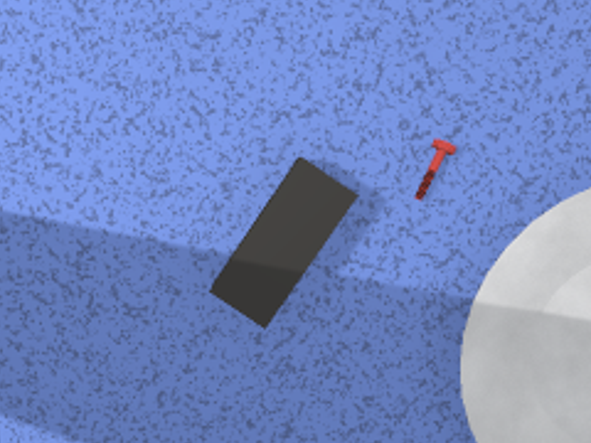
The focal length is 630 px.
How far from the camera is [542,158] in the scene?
408 mm

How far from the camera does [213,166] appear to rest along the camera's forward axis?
1.299 feet

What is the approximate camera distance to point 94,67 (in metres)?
0.387

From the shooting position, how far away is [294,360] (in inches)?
16.11

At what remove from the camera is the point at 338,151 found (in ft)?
1.312

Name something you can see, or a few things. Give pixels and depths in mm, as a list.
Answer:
- block [281,242]: 369 mm
- bolt [434,166]: 394 mm

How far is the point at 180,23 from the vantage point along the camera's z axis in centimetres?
38.8

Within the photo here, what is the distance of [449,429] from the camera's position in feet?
1.375

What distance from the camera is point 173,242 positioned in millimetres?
398
